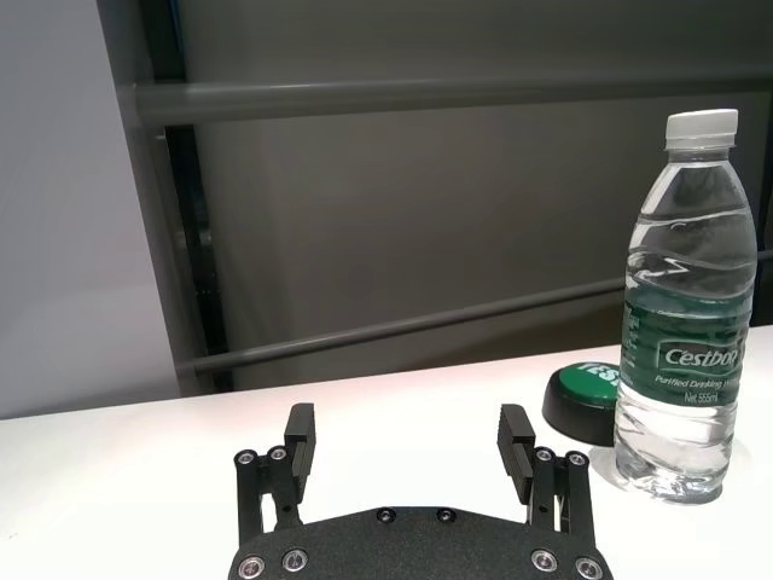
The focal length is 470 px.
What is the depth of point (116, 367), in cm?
47.3
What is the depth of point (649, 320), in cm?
25.8
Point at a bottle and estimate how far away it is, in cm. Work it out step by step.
Pixel: (684, 364)
Edges: (673, 500), (703, 111)
Size in pixels = sqrt((703 - 673)**2 + (500 - 111)**2) = 390 px
True size ~ 21.6 cm
Distance = focal length * true size / size in pixels = 470 * 21.6 / 390 = 26.0 cm
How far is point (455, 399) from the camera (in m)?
0.420
